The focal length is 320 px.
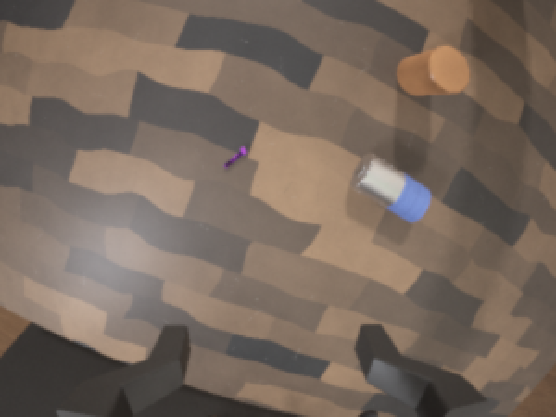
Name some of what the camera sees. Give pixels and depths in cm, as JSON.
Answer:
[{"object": "cylinder", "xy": [434, 73], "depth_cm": 19.0}, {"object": "battery", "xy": [390, 188], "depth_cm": 24.3}]

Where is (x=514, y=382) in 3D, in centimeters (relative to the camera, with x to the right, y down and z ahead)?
(38.5, 24.9, 36.4)

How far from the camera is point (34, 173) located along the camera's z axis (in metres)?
0.260

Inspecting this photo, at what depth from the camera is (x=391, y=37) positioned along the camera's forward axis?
0.239 m

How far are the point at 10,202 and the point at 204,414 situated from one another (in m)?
0.526

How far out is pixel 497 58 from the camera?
240mm

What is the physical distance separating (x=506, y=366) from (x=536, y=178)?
272 millimetres

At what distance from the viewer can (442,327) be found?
0.323 metres

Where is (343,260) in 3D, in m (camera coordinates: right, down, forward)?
(0.062, 0.047, 0.296)

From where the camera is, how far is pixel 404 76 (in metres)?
0.233

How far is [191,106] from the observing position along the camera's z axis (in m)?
0.253

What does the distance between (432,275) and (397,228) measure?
69 millimetres

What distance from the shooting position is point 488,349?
1.109 ft

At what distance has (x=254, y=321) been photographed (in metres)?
0.314
